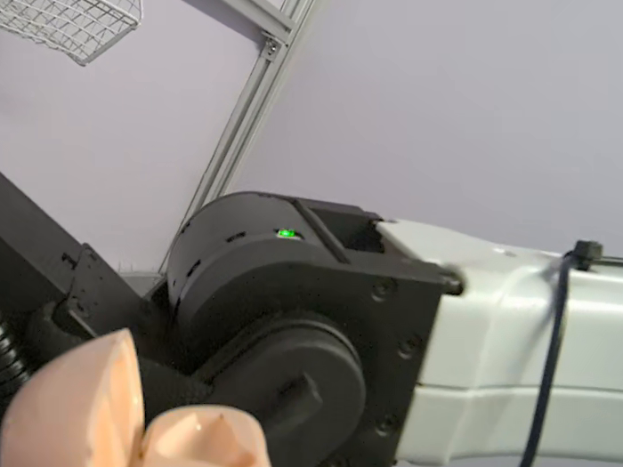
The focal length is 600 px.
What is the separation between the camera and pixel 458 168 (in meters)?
0.821

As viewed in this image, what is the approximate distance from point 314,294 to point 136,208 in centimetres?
72.7

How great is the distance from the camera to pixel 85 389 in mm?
78

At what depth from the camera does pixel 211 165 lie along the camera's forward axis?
931 millimetres

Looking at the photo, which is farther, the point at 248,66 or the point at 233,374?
the point at 248,66

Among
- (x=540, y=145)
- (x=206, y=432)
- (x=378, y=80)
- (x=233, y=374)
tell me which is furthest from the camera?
(x=378, y=80)

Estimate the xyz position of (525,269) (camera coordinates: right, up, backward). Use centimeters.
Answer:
(5.8, -1.0, -18.6)

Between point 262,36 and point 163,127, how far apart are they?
205 mm

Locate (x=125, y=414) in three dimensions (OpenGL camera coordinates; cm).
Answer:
(-2.7, -2.4, -8.2)

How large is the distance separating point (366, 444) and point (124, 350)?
0.089 metres

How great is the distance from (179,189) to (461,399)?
0.776 metres

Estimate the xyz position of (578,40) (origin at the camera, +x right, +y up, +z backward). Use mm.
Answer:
(297, 211, -779)

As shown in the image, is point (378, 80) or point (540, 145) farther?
point (378, 80)

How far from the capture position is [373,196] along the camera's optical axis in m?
0.862

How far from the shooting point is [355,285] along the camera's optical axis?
0.151 meters

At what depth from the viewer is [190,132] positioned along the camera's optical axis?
33.60 inches

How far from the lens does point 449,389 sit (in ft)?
0.544

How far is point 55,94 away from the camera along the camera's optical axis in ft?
2.033

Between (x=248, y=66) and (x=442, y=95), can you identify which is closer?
(x=442, y=95)

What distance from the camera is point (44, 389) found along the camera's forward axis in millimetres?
78

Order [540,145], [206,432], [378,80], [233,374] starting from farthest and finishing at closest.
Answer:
1. [378,80]
2. [540,145]
3. [233,374]
4. [206,432]

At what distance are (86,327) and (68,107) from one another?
0.567 metres

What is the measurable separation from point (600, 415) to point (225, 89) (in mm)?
757
